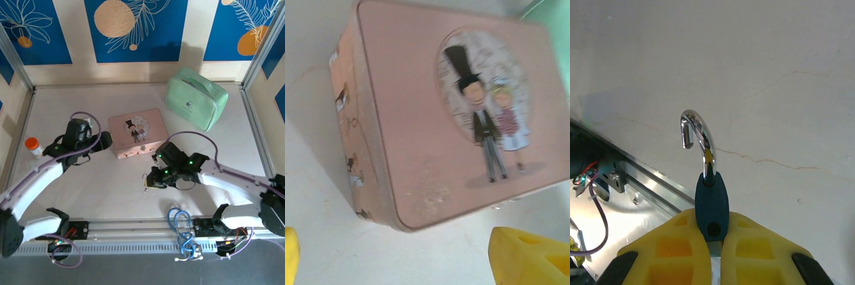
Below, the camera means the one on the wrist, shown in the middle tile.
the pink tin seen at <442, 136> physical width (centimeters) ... 17.4
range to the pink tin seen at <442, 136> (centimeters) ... 20.4
